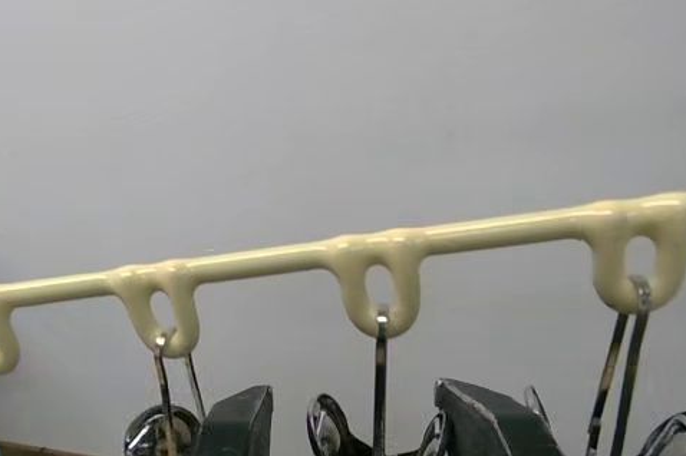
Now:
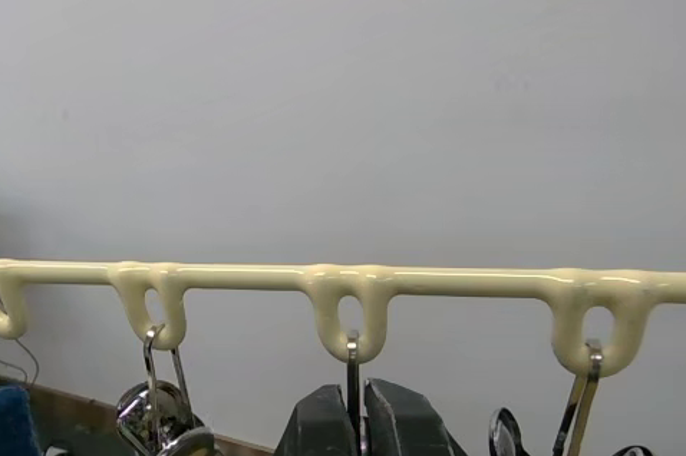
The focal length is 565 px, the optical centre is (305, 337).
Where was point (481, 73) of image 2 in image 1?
[410, 96]
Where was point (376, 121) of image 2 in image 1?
[313, 146]
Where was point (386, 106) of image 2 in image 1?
[322, 132]
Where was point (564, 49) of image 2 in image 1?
[486, 70]
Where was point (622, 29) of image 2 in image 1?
[536, 50]
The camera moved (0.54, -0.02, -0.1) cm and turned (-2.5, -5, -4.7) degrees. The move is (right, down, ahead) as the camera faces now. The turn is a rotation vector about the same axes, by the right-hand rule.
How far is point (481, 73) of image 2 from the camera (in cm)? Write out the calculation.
Match in image 1: (410, 96)
Lens distortion: small
With the camera's turn undone = (410, 96) rotated by (2.5, 5, 4.7) degrees = (486, 73)
Disparity in x = 486 - 481 = 5 px, too small to triangulate
Depth ≈ 69.5 cm
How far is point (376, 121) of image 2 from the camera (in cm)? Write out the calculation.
Match in image 1: (313, 146)
Lens distortion: small
With the camera's turn undone = (313, 146) rotated by (2.5, 5, 4.7) degrees = (380, 120)
Disparity in x = 380 - 376 = 4 px, too small to triangulate
Depth ≈ 76.8 cm
